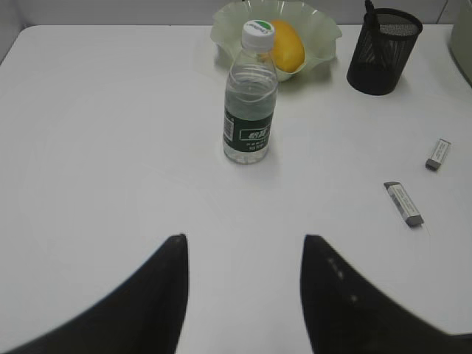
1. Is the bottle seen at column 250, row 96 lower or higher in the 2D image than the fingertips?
higher
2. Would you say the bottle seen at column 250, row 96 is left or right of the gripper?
right
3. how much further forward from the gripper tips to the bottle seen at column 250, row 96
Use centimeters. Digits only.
28.5
